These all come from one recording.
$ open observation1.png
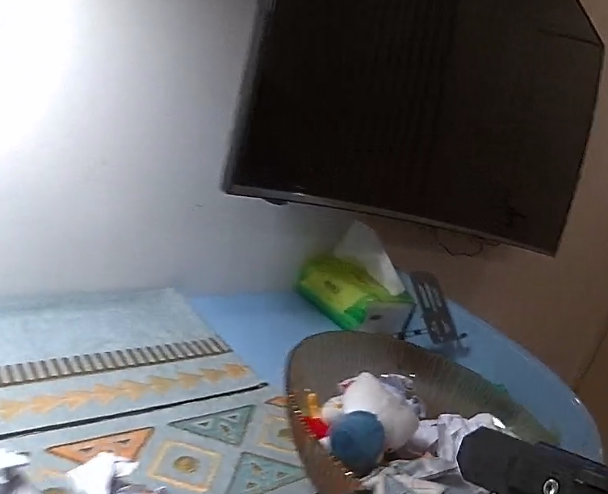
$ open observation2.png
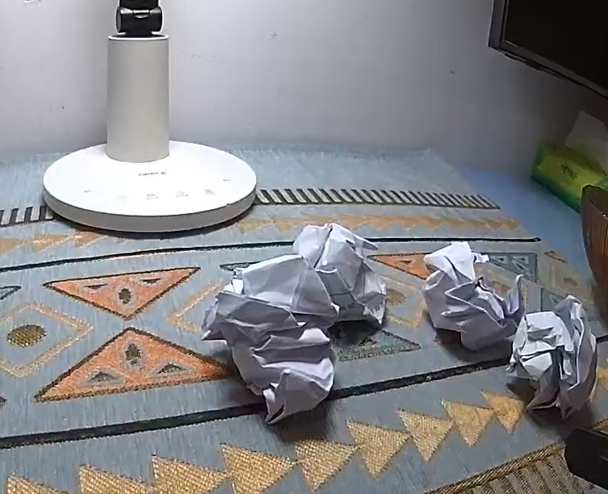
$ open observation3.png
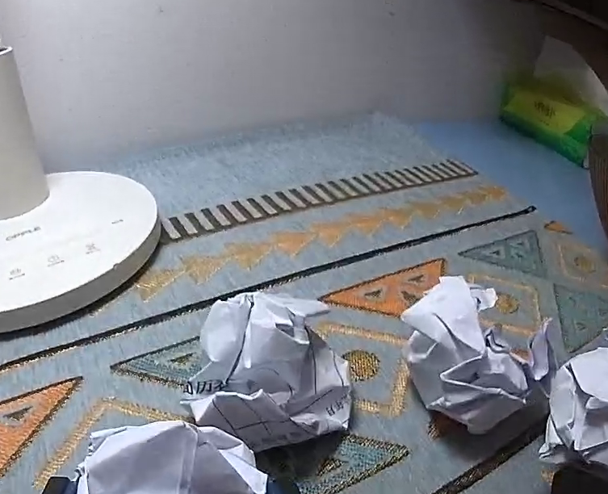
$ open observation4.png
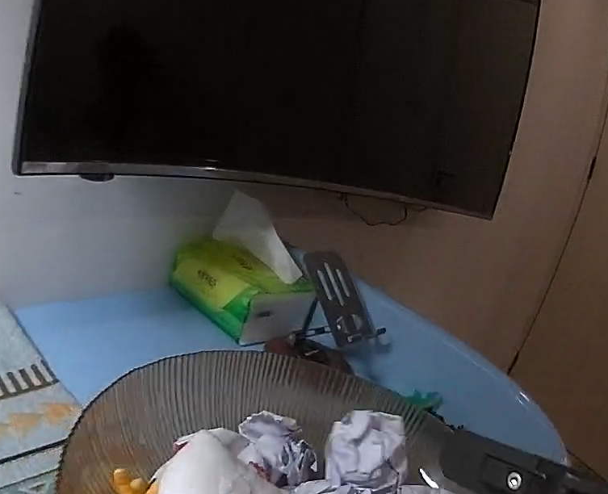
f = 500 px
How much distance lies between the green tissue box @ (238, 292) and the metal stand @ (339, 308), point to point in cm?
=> 9.6cm
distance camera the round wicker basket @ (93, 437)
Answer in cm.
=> 19.7cm
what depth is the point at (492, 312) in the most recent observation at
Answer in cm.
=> 173.2cm
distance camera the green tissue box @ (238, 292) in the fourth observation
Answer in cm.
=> 46.1cm
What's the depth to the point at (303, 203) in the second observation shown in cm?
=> 37.7cm
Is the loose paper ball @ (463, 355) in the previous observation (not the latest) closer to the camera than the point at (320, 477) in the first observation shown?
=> yes
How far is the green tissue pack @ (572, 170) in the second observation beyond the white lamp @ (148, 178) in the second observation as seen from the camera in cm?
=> 24.9cm
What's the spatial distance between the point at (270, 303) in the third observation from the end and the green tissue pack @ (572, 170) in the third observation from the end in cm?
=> 56.4cm
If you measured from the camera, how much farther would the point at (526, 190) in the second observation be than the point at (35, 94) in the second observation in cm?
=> 21.7cm
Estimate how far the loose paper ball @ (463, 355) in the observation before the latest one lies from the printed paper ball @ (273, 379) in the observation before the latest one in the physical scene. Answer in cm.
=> 6.2cm
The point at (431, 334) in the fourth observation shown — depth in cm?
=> 45.7cm
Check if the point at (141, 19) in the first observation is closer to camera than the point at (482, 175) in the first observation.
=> yes
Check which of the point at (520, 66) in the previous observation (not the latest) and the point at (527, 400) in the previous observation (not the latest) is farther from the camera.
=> the point at (520, 66) in the previous observation (not the latest)
